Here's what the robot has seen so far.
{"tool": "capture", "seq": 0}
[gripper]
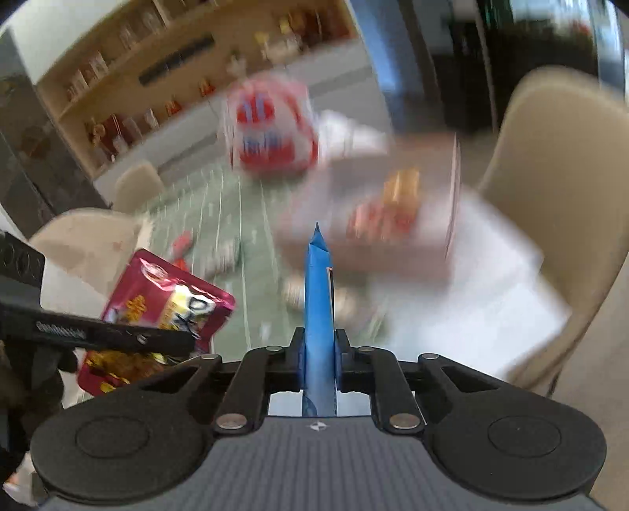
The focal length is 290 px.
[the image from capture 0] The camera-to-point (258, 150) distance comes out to 54.6 centimeters.
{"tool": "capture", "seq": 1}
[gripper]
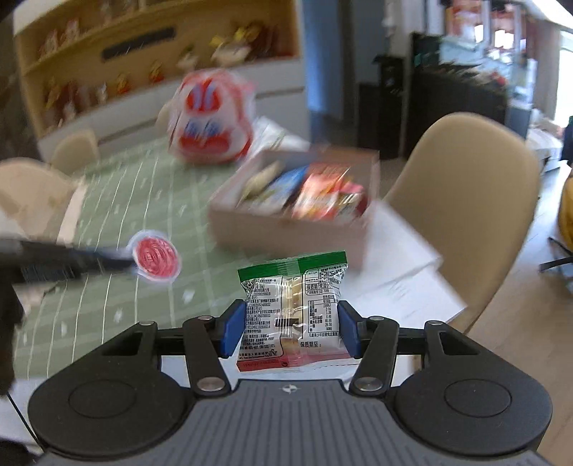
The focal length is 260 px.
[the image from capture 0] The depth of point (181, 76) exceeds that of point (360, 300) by 98.6 centimeters.
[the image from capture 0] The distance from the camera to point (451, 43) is 164.1 centimeters.
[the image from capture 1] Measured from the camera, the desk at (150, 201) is 47.5 centimeters away.
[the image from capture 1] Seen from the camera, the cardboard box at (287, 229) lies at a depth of 29.9 centimeters.
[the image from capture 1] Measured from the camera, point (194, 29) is 117.6 centimeters away.
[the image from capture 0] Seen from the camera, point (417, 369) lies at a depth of 8.4 centimeters.
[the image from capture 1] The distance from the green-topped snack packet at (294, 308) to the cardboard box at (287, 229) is 17.6 centimeters.
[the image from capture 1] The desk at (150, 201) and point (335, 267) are 45.4 centimeters apart.
